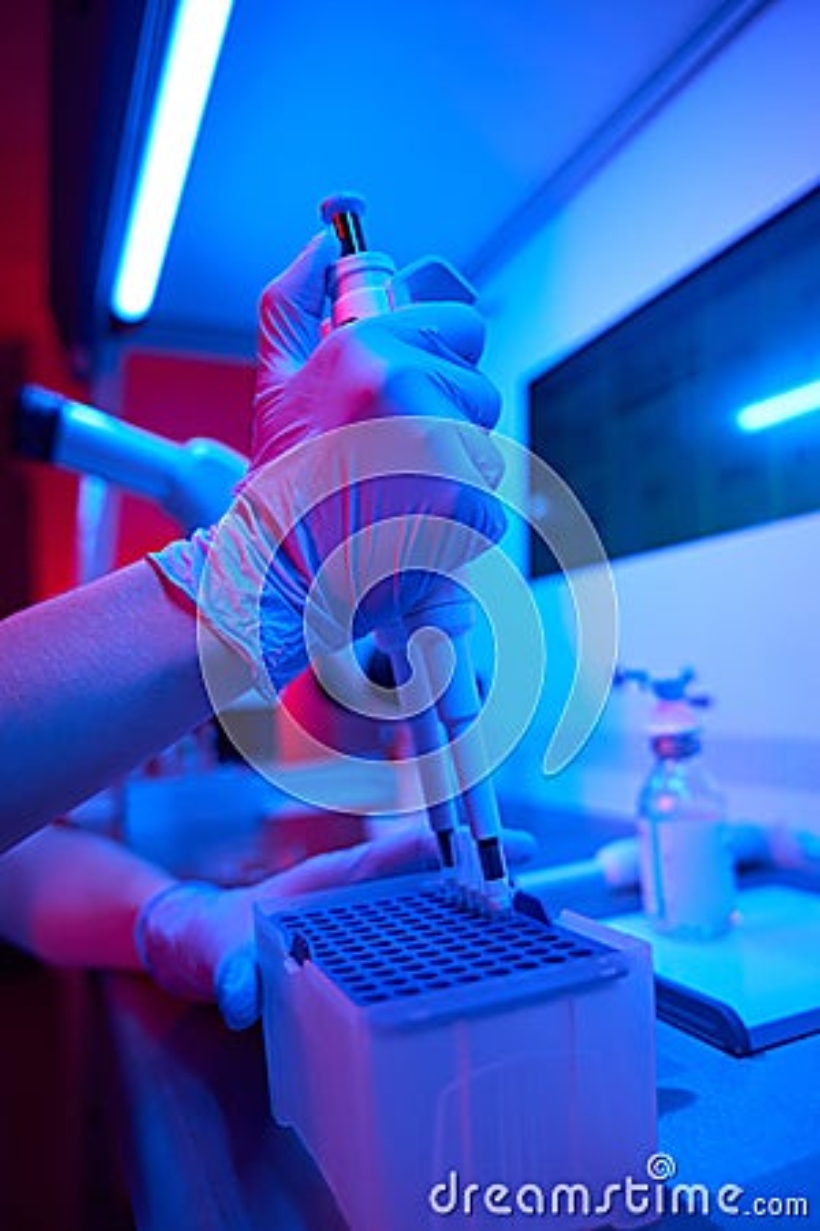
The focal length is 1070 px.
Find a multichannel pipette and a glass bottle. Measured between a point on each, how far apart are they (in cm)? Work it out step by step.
Multichannel pipette: pixel (446, 614), depth ≈ 37.2 cm
Glass bottle: pixel (684, 835), depth ≈ 50.8 cm
Offset in the image plane ≈ 15.7 cm
Depth offset = 50.8 - 37.2 = 13.6 cm
Distance = √(offset in the image plane² + depth offset²) = √(15.7² + 13.6²) = 20.8 cm
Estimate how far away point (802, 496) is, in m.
0.61
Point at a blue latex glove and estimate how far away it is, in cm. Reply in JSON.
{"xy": [345, 477], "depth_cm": 36.1}
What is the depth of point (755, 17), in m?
0.62
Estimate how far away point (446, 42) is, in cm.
62.0
